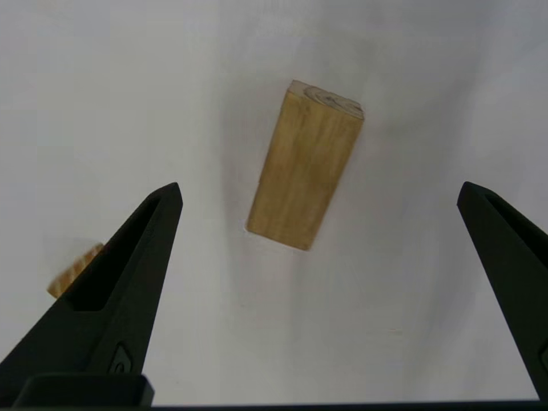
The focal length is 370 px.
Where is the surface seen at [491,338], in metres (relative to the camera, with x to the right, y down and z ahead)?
(0.126, 0.077, 0.203)

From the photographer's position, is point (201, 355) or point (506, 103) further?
point (201, 355)

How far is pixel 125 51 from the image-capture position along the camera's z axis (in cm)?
15.9

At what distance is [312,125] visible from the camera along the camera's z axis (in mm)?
132

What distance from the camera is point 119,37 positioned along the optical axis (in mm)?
157

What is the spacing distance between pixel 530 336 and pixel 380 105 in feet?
0.338

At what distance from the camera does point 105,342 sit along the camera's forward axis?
71mm

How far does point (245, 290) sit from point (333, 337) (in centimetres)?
6.1

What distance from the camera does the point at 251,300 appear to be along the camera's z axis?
215 mm

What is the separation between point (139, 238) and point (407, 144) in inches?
4.61

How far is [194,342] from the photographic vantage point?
0.239 meters

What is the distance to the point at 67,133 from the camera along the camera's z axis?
0.181 metres

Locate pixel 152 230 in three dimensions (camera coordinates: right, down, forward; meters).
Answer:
(-0.032, 0.007, 0.099)

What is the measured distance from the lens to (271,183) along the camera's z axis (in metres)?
0.145

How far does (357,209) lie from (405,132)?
0.140ft

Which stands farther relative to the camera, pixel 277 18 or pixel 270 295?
pixel 270 295

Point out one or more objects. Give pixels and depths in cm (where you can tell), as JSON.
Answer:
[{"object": "arched block", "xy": [303, 165], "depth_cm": 13.9}, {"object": "small striped triangular wedge", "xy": [75, 275]}]

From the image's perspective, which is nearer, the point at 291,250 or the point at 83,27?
the point at 83,27
